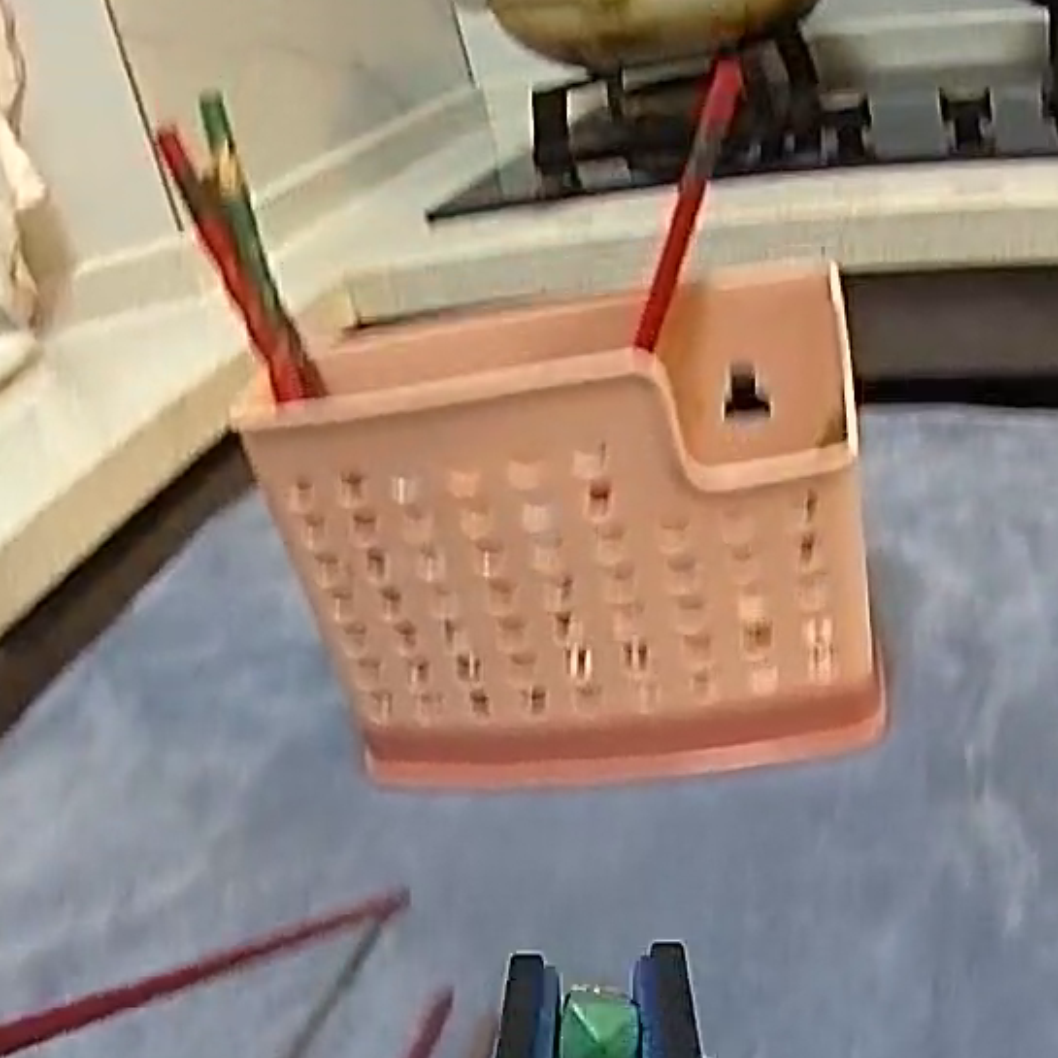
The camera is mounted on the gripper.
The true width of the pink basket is 17.9 cm.
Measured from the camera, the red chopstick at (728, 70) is 32.9 cm away.
